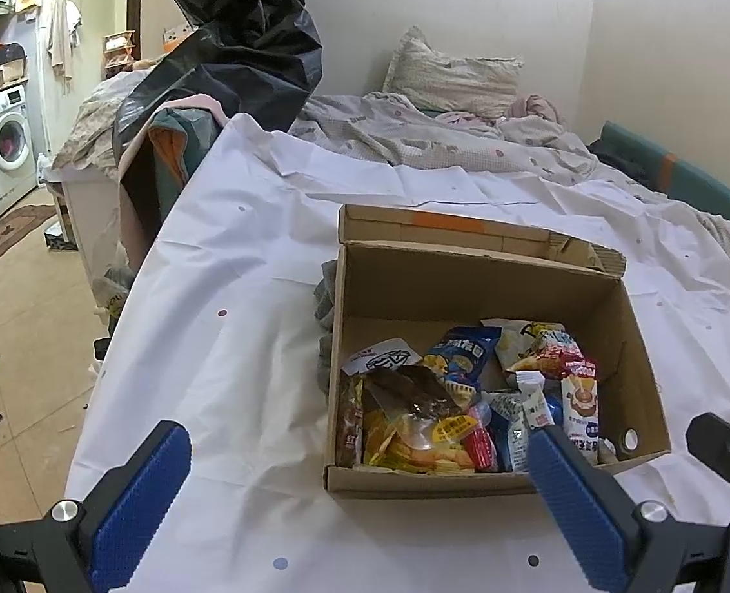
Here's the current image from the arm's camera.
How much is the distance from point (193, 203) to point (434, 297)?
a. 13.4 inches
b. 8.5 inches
a.
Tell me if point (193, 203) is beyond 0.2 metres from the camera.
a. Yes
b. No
a.
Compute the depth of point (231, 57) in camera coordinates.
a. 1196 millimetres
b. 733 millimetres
b.
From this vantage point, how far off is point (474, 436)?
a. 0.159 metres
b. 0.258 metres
b.
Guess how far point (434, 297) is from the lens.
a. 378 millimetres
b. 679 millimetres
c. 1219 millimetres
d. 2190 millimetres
a.
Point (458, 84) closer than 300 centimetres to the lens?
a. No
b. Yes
b.
